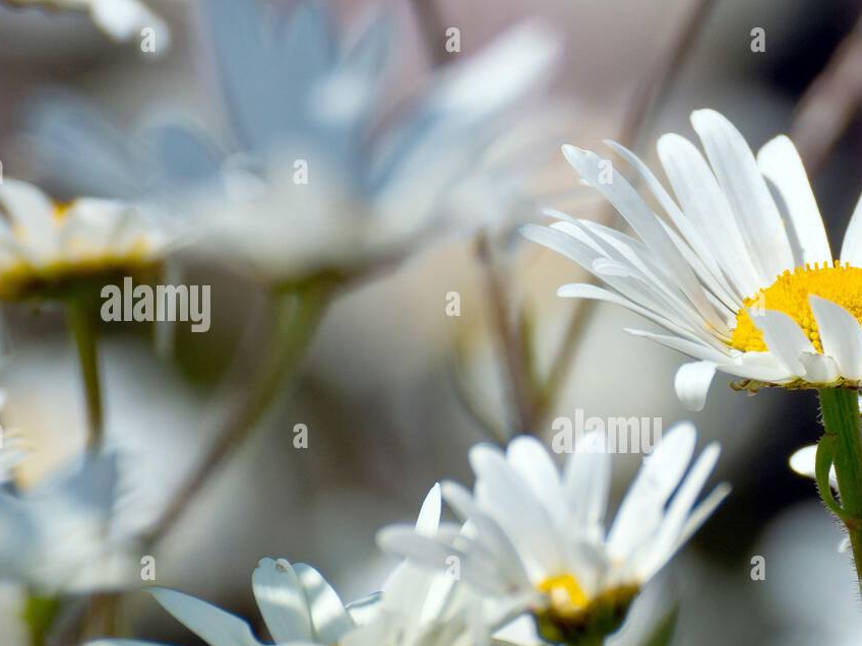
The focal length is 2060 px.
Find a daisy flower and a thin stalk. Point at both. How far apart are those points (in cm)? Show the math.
Daisy flower: pixel (790, 270), depth ≈ 19.2 cm
Thin stalk: pixel (258, 393), depth ≈ 21.7 cm
Offset in the image plane ≈ 5.5 cm
Depth offset = 21.7 − 19.2 = 2.5 cm
Distance = √(offset in the image plane² + depth offset²) = √(5.5² + 2.5²) = 6.0 cm
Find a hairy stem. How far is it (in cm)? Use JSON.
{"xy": [852, 494], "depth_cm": 16.6}
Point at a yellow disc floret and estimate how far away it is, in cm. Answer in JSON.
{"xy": [840, 289], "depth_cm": 18.3}
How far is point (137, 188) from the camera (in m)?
0.222
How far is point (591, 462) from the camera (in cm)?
16.7
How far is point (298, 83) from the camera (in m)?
0.225
